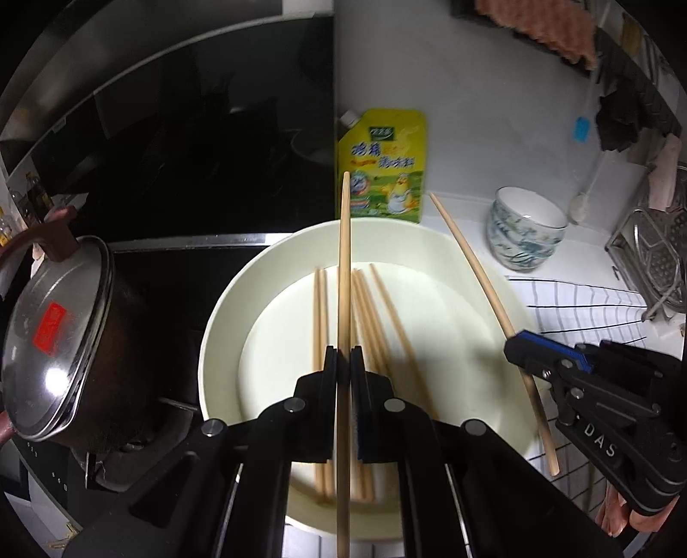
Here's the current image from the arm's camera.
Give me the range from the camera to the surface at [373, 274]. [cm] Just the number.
29.9
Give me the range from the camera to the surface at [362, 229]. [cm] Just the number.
27.9
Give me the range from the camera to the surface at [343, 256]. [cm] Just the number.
14.9
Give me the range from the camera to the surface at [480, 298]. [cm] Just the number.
26.0
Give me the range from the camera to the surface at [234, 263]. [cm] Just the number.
33.8
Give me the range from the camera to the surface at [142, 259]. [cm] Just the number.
34.8
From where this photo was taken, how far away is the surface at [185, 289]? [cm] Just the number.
30.9
